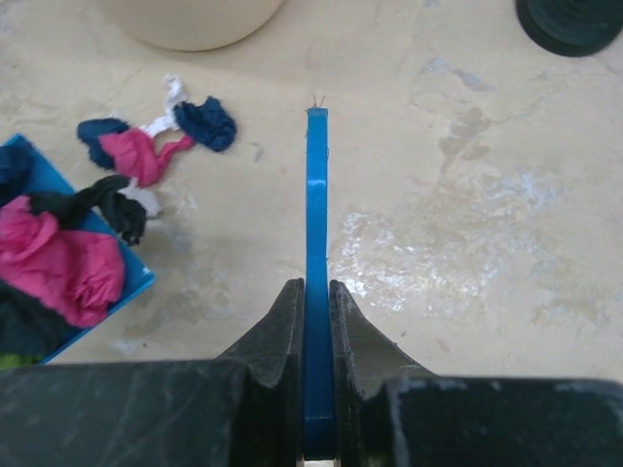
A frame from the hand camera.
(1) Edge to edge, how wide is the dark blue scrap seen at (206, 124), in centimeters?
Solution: 3.9
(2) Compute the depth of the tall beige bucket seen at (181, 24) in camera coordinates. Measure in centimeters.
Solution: 40.6
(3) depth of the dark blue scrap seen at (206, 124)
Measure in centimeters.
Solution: 37.8
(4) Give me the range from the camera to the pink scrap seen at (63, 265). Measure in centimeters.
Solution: 22.0
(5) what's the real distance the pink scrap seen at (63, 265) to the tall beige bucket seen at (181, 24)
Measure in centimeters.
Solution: 28.8
